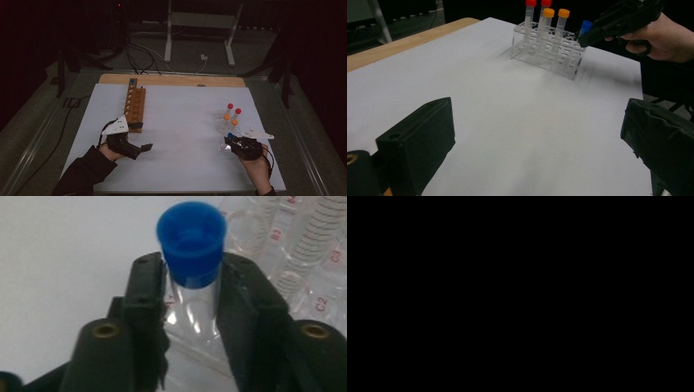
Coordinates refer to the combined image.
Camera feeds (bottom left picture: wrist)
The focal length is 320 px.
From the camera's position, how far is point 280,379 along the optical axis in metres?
0.08

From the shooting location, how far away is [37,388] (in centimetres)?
6.4

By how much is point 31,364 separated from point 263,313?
148mm

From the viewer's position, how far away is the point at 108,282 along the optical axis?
20.5 cm

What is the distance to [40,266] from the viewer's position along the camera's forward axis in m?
0.21

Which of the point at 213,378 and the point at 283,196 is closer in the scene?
the point at 283,196

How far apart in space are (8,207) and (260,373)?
0.765 ft

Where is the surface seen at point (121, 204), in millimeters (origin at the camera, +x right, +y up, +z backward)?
(-40, 69, -239)

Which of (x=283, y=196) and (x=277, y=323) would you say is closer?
(x=277, y=323)

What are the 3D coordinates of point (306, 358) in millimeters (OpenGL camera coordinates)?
(26, -12, -64)

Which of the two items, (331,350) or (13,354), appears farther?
(13,354)

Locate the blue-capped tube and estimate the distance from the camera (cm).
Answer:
(190, 245), 7.5 cm

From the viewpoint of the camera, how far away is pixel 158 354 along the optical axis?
7.8cm

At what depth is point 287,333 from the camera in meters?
0.07

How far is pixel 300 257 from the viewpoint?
0.422ft

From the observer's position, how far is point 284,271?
0.14 m

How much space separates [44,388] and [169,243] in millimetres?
41

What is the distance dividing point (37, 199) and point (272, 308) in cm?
22.5
